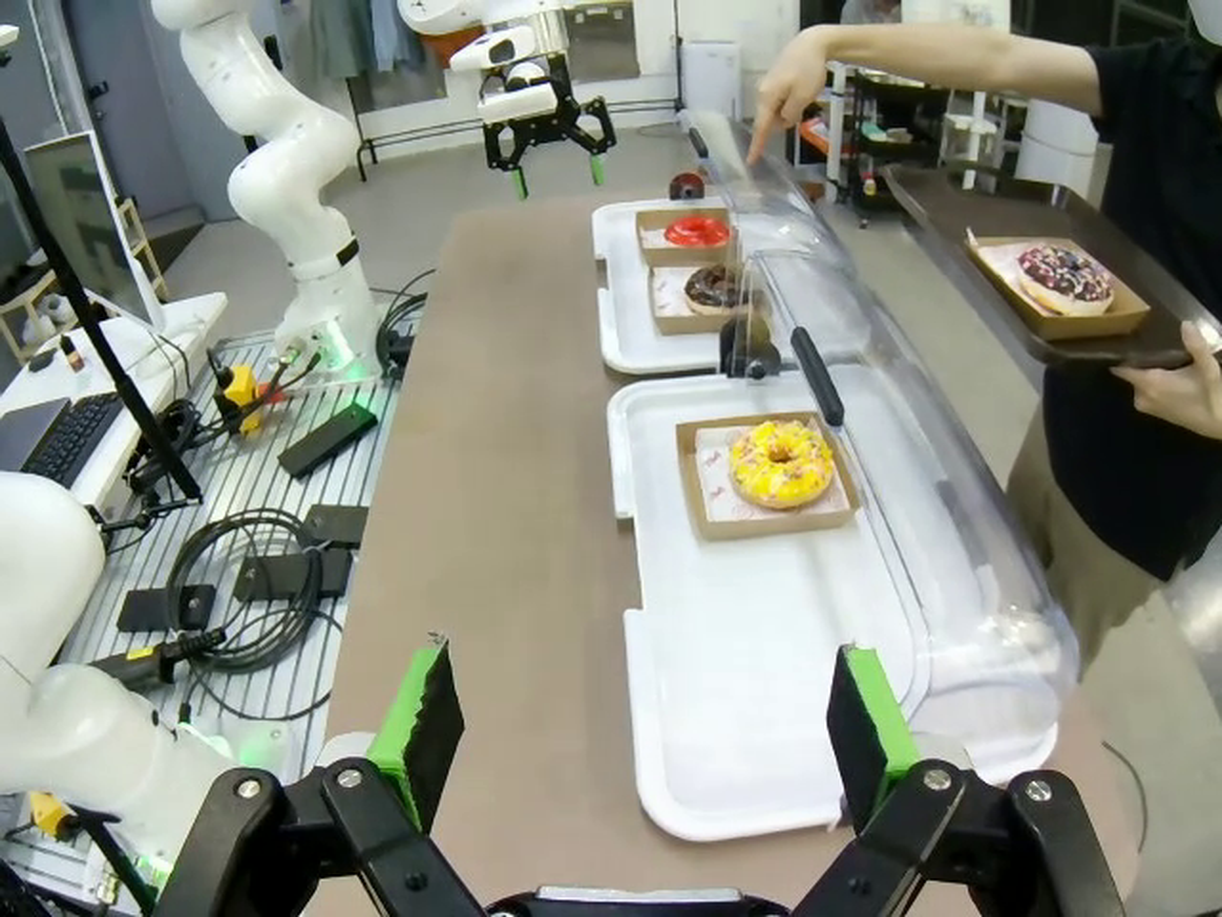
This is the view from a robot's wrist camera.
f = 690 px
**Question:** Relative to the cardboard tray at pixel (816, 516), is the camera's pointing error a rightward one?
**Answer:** No.

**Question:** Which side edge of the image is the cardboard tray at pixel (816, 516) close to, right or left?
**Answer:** Right.

